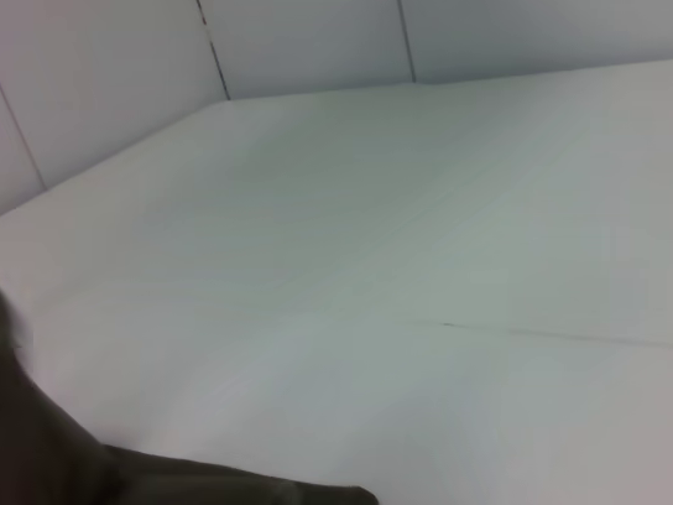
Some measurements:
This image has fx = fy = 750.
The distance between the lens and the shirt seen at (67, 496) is 39.2cm.
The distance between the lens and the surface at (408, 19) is 102.8cm.
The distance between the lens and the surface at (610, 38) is 90.3cm.
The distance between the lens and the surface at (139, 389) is 50.1cm.
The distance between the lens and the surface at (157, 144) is 113.0cm.
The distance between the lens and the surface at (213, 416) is 45.1cm.
